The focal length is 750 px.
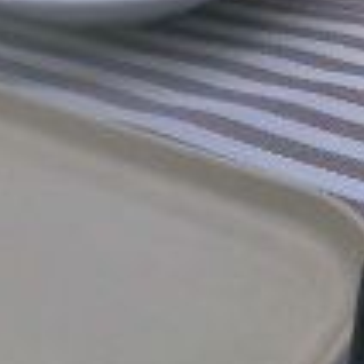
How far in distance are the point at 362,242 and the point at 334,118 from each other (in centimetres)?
8.6

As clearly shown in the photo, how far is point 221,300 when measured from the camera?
0.207 m

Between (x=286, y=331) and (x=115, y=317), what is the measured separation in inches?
1.71

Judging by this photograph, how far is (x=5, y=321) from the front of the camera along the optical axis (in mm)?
197

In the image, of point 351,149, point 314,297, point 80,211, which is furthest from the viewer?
point 351,149

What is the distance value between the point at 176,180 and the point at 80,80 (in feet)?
0.297

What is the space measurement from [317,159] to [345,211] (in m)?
0.048

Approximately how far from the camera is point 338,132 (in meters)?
0.286

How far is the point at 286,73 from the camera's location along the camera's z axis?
323 millimetres

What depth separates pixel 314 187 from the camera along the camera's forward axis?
234 mm

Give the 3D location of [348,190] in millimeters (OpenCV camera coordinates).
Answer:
(51, 3, 257)

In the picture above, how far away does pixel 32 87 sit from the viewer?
314mm

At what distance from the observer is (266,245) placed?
8.94 inches

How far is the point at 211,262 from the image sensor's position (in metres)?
0.220

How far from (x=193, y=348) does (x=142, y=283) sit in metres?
0.028

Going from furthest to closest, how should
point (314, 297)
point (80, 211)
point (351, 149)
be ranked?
point (351, 149) > point (80, 211) > point (314, 297)

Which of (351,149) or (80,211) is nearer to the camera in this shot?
(80,211)

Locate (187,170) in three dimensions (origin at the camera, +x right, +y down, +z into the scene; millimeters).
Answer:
(1, -4, 249)

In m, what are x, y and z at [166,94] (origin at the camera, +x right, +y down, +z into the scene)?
(-0.008, -0.034, 0.309)

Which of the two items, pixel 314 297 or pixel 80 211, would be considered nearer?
pixel 314 297

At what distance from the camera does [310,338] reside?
0.196 m
